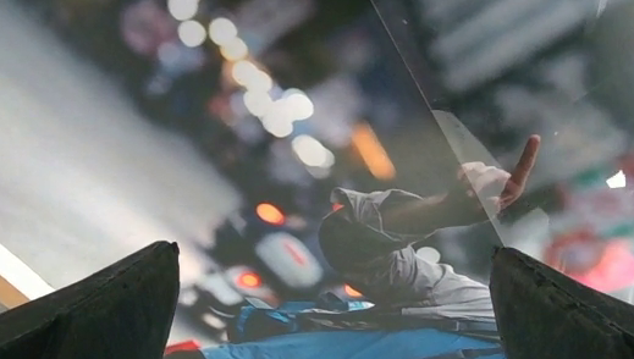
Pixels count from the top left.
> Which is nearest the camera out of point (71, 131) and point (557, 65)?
point (557, 65)
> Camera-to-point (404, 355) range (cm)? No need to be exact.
20
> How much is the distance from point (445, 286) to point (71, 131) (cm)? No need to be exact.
14
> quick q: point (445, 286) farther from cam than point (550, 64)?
Yep
